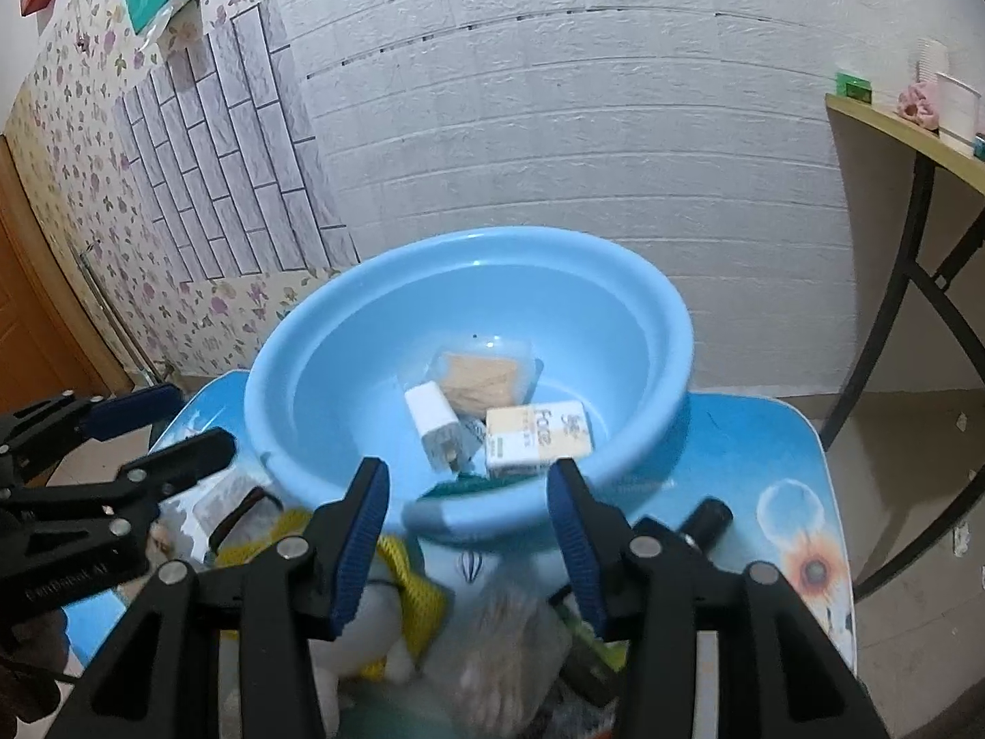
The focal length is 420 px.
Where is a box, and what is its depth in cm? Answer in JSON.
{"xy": [527, 438], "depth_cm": 23.9}
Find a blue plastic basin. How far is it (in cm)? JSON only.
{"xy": [603, 320], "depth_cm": 26.7}
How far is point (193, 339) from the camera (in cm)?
117.2
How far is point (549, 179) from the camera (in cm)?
62.0
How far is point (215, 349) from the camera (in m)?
1.165
